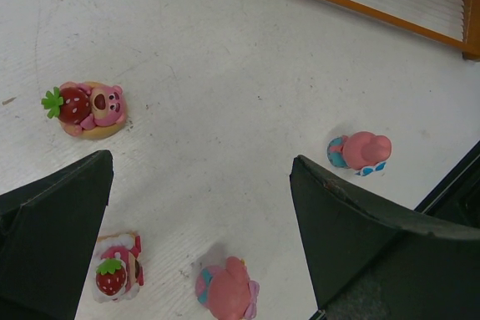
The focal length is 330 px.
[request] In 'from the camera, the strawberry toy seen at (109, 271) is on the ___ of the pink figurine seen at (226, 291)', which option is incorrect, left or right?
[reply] right
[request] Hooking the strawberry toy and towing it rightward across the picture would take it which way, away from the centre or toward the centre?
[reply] toward the centre
